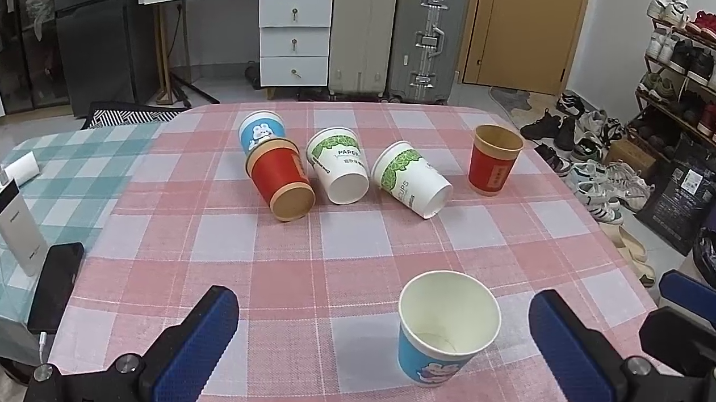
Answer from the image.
The shoe rack at pixel (x=652, y=69) would linger in the frame longest under a pan in which direction, left or right? right
Suppose the robot wants the shoe rack at pixel (x=652, y=69) dead centre in its view. Should it rotate the camera right or left? right
